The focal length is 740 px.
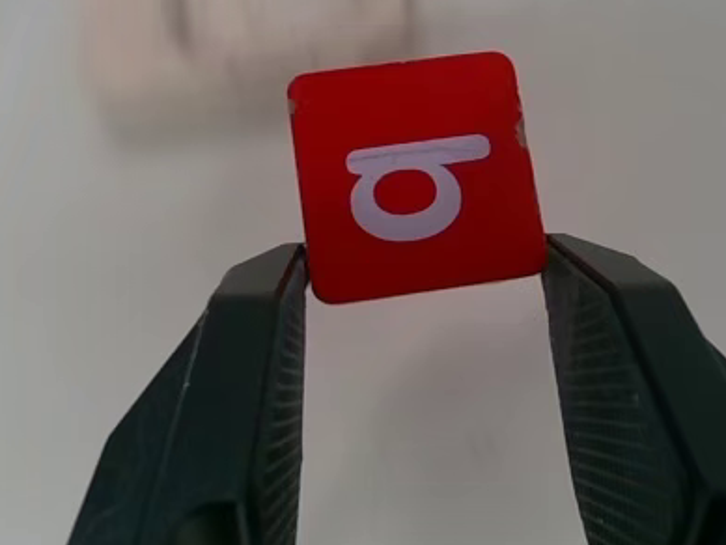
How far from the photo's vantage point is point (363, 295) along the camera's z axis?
0.315 ft

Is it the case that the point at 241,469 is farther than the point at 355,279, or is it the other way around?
the point at 355,279

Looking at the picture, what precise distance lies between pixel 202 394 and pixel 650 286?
0.045 metres

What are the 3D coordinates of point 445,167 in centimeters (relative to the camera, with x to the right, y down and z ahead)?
(1.1, -1.4, 9.5)

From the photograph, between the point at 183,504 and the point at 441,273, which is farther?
the point at 441,273

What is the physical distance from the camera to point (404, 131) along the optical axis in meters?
0.096

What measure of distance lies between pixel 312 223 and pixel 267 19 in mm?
59

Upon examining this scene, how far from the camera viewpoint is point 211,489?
0.060 m

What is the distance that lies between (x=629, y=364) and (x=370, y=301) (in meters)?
0.041

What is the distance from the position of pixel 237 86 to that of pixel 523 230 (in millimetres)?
66

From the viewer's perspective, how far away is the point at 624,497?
7.1 cm

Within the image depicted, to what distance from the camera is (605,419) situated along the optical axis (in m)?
0.075

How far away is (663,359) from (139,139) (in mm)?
102

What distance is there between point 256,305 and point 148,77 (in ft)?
0.257

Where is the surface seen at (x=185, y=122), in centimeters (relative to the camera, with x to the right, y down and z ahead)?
(-3.2, -2.8, 13.4)

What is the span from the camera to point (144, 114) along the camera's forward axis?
0.135 meters

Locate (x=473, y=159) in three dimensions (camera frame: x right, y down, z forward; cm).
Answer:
(1.4, -1.5, 9.5)

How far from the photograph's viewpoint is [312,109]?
0.098 m

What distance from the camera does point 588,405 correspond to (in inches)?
3.19

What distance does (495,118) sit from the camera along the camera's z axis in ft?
0.312
